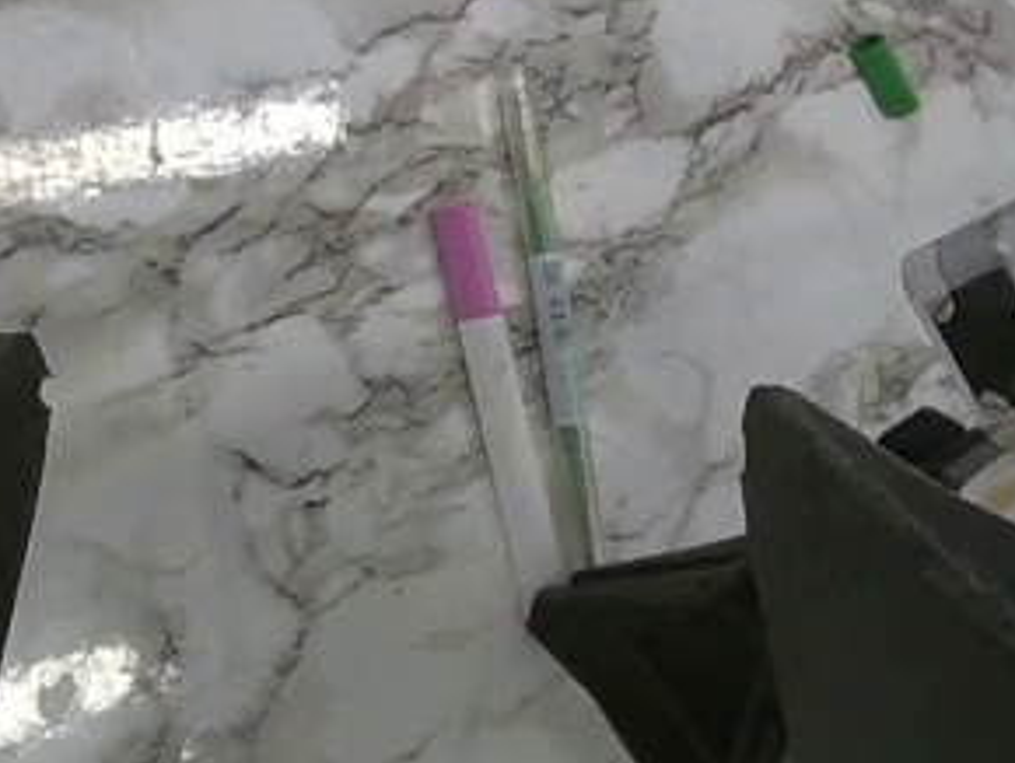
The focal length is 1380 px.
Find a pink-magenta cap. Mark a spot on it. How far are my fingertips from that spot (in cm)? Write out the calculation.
Where the fingertips would meet: pixel (388, 424), depth ~ 14.9 cm
Pink-magenta cap: pixel (463, 253), depth ~ 37.1 cm
Forward = object depth - fingertip depth = 37.1 - 14.9 = 22.2 cm
Right of the fingertips ~ 1.1 cm
Down from the fingertips ~ -1.8 cm
Distance = sqrt(forward**2 + right**2 + down**2) = sqrt(22.2**2 + 1.1**2 + (-1.8)**2) = 22.3 cm
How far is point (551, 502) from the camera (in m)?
0.385
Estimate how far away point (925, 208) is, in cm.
50.2
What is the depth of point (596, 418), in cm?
39.9
